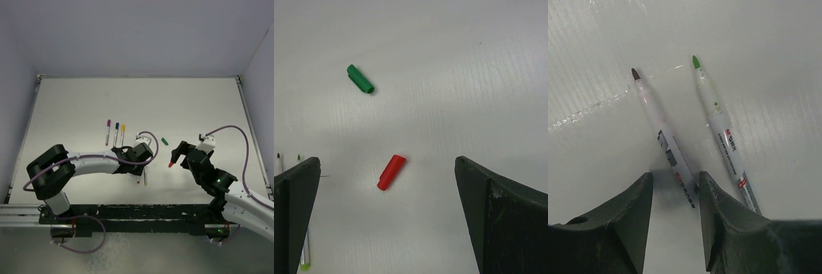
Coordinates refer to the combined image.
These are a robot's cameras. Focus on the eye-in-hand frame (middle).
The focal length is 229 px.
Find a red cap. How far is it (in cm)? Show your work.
Location: (391, 171)
Endpoints: (379, 189), (402, 156)
Size in pixels = √((402 - 379)² + (189 - 156)²) = 40 px
Real size ≈ 4.2 cm
Distance from the camera = focal length × real size / size in pixels = 229 × 4.2 / 40 = 24.0 cm
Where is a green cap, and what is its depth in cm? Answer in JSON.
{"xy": [360, 79], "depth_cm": 26.3}
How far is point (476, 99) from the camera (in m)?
0.223
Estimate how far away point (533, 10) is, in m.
0.214
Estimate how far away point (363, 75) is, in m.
0.272
